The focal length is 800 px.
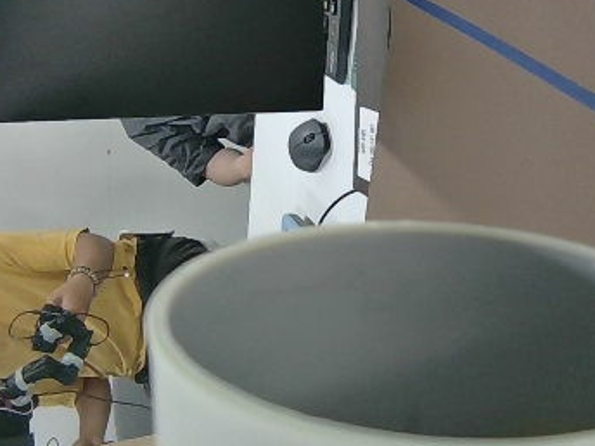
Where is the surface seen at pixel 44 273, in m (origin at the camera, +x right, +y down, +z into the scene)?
(-0.632, 0.125, 2.054)

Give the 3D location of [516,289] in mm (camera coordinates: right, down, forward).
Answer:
(41, 12, 149)

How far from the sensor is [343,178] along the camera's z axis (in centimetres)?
111.9

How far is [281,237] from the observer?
148 mm

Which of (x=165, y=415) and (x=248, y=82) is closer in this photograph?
(x=165, y=415)

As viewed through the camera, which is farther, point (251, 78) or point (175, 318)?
point (251, 78)

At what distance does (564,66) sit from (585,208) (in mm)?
91

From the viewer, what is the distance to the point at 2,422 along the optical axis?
1.572 m

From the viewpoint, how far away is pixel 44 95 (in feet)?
2.280

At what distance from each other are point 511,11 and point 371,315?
0.441 m

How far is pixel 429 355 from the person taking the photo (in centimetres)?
15.5

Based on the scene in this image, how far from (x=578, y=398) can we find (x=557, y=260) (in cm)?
2.5

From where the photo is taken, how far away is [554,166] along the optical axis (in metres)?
0.516

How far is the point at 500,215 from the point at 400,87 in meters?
0.182

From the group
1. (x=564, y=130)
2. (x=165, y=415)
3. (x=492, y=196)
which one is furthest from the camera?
(x=492, y=196)

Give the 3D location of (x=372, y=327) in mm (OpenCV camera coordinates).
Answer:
(15, 20, 155)

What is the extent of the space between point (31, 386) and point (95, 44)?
3.415 feet

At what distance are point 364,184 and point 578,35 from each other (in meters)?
0.431

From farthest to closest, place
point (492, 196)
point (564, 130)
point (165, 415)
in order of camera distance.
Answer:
point (492, 196) > point (564, 130) > point (165, 415)

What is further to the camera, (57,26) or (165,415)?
(57,26)

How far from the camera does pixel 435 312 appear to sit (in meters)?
0.154

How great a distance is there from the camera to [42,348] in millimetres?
1747

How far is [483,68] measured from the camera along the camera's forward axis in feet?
1.907
